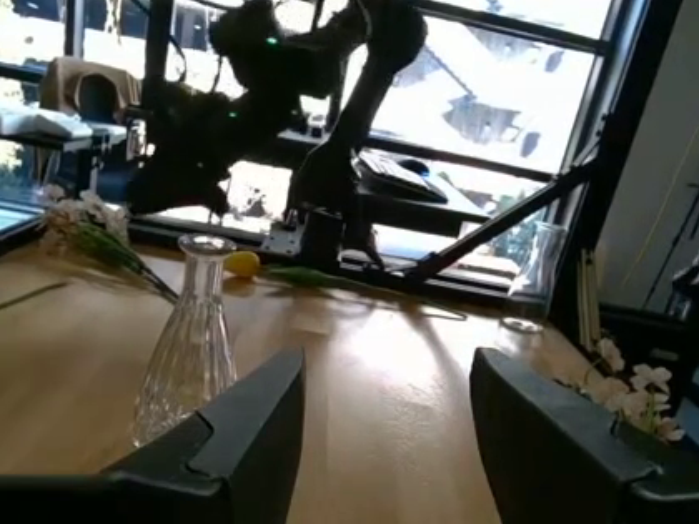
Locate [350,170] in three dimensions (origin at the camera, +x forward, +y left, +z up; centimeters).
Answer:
(74.0, -0.1, 12.5)

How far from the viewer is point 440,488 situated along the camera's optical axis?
0.392 m

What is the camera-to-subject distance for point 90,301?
0.546 metres

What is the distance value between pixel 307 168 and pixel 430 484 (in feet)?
1.513

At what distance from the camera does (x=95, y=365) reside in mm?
445

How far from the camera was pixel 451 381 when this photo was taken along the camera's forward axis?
552 millimetres

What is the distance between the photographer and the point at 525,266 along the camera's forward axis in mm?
806

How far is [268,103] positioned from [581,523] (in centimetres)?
52.5

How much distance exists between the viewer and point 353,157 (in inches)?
29.06

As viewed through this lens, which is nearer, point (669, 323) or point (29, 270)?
point (29, 270)

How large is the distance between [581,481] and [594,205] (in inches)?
30.23

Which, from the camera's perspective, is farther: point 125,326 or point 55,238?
point 55,238

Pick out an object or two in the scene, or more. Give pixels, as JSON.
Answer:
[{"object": "vase", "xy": [182, 360]}]

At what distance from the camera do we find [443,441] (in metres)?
0.448

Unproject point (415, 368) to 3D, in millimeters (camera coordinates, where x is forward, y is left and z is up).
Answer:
(564, -69, -112)

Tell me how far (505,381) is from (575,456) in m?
0.024

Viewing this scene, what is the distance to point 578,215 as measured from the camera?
765mm

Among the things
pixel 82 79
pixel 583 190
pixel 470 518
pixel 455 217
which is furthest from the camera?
pixel 82 79
